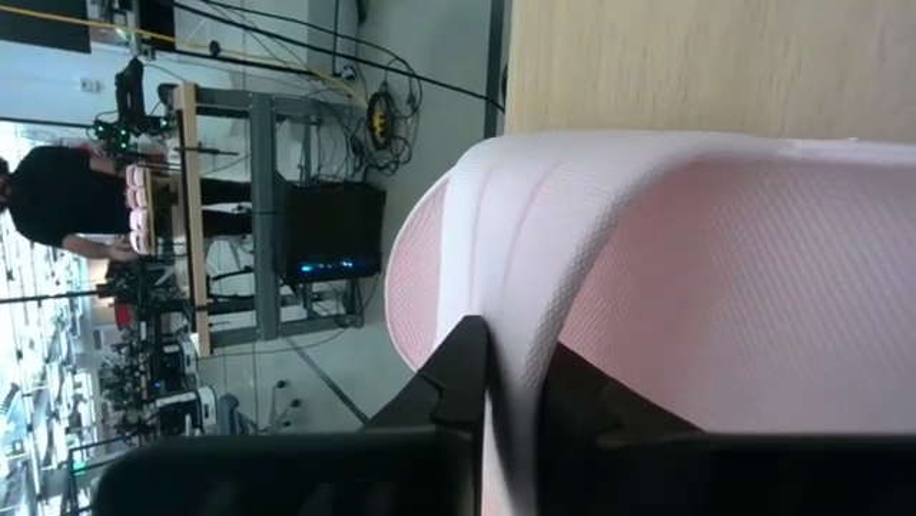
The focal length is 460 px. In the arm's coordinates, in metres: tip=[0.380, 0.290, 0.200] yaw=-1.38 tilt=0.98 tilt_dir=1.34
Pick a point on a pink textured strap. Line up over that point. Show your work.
Pink textured strap: pixel (673, 273)
Where the gripper would land: (612, 327)
Error right in the picture ≈ 0.013 m
Error up in the picture ≈ 0.016 m
Picture right, in the arm's axes = (cos(yaw), sin(yaw)) = (cos(-1.38), sin(-1.38)) = (0.190, -0.982)
Picture up, in the arm's axes = (-sin(yaw), cos(yaw)) = (0.982, 0.190)
Move = error right × picture right + error up × picture up = 0.013 × (0.190, -0.982) + 0.016 × (0.982, 0.190) = (0.018, -0.010) m
Target = tip + move = (0.380, 0.290) + (0.018, -0.010) = (0.398, 0.280) m
Length of the move = √(0.018² + (-0.010)²) = 0.021 m
Already lined up (within 0.02 m)? 0.021 ≥ 0.02, so no
